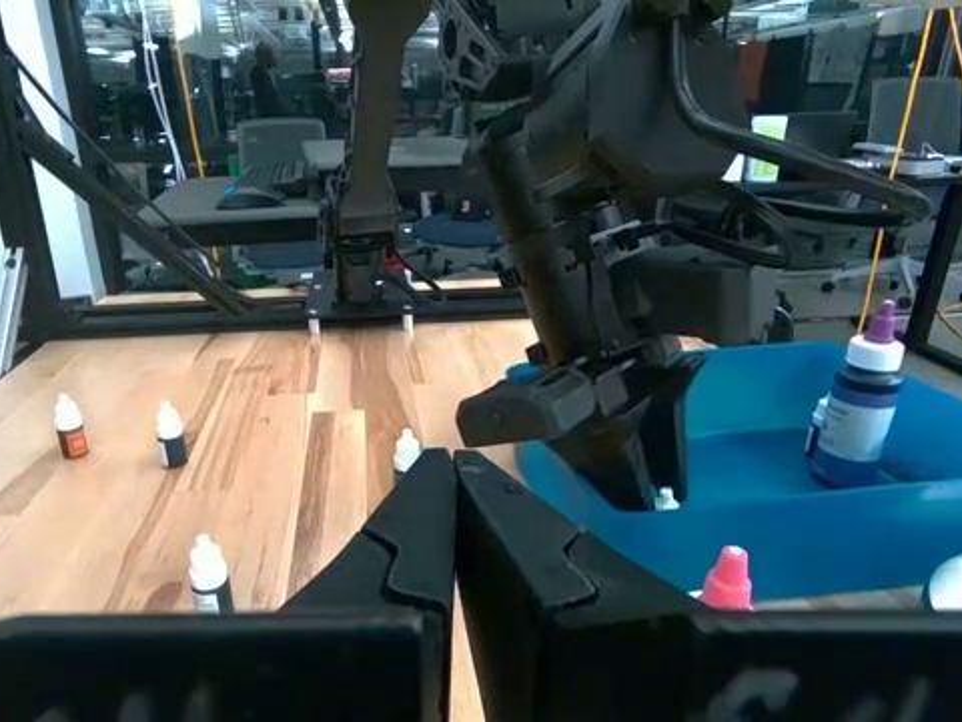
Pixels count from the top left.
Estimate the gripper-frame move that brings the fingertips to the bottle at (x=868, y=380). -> 28.4 cm to the right, 9.2 cm down, 27.1 cm forward.
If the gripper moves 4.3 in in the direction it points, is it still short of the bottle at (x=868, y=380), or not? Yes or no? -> Yes.
